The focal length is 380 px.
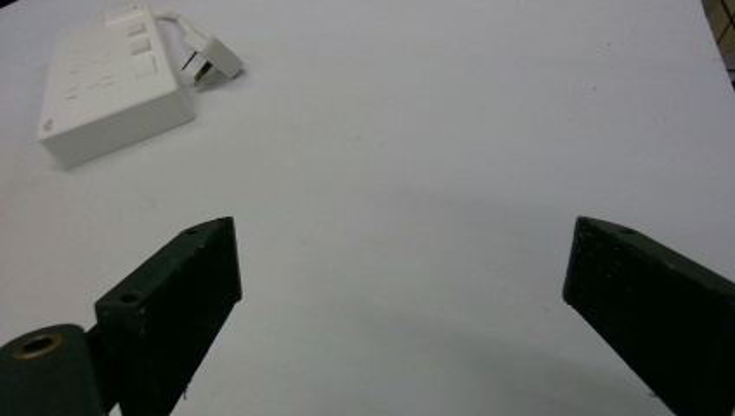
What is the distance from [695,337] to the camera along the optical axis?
0.063 metres

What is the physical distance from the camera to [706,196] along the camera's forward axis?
0.158 meters

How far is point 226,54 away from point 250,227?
0.515 ft

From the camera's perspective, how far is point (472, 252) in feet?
0.511

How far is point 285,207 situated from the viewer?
188 mm

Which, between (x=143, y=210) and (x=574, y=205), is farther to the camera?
(x=143, y=210)

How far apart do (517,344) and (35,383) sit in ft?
0.416

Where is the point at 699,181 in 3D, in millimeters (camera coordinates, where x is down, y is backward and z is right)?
(-12, -164, 146)

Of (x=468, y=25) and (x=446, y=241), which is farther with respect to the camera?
(x=468, y=25)

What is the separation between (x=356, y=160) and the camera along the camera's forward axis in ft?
0.669

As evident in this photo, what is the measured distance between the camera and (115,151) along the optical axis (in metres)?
0.244

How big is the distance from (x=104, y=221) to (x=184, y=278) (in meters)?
0.168

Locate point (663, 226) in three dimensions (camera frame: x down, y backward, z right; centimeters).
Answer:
(0.8, -15.1, 12.0)

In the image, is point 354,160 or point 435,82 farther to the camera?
point 435,82

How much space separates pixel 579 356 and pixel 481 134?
120 millimetres

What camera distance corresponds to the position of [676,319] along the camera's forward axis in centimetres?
6.6

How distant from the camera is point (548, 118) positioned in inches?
8.07

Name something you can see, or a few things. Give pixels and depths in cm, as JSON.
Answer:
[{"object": "power strip", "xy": [111, 82], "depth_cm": 25.7}]
